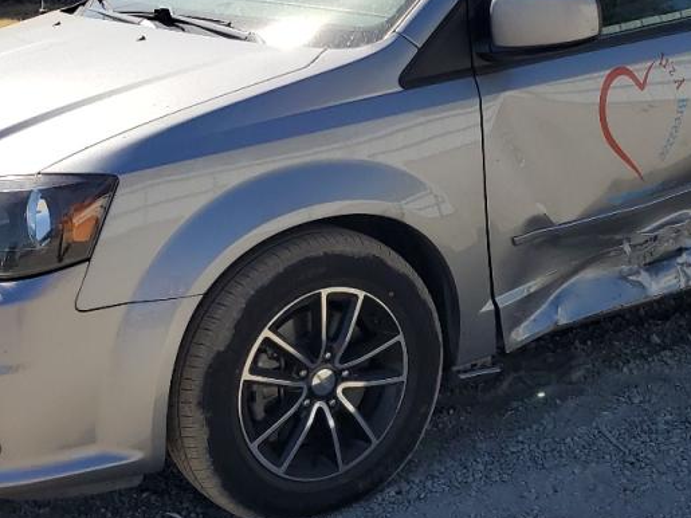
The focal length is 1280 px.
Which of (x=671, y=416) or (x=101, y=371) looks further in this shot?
(x=671, y=416)

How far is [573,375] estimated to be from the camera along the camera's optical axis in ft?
14.4

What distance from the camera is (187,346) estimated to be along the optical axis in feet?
10.7

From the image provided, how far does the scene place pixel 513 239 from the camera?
376 cm

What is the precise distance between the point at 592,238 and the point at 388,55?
91 cm

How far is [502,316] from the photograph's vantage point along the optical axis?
3813 millimetres

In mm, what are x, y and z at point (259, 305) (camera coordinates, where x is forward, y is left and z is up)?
(3303, 216, -117)

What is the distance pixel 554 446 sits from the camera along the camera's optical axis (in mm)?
3908

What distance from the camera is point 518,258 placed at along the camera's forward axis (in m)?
3.79

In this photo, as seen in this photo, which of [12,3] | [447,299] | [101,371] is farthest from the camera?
[12,3]

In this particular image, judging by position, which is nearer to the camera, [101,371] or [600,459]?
[101,371]

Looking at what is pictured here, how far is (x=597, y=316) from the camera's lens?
4.01 m

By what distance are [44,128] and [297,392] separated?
0.95 metres

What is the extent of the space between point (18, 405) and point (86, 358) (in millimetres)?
190

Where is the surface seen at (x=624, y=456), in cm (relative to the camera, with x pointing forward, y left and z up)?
(383, -84, -59)

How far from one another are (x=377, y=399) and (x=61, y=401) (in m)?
0.91

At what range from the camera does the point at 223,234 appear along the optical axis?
3.22 meters

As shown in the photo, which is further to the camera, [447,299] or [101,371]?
[447,299]

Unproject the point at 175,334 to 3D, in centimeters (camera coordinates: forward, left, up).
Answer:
(321, 42, -19)

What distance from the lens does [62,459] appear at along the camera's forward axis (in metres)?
3.20

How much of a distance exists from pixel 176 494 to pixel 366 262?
916 millimetres

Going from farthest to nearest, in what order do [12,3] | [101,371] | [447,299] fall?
[12,3] > [447,299] > [101,371]

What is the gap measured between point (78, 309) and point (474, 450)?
4.55 ft
